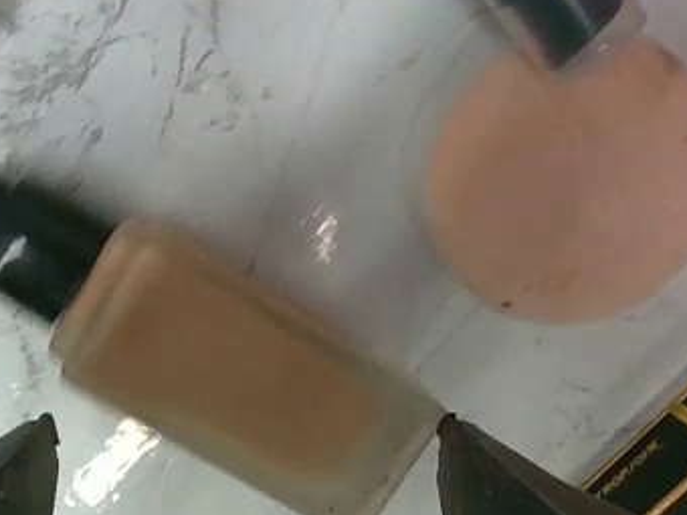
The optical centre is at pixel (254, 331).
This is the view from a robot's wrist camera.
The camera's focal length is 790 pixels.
Prompt: In mm, what is the displacement from the camera's optical center to the tan bottle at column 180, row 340? Use the axes x right, y down, z forward.
Response: (-13, 2, 140)

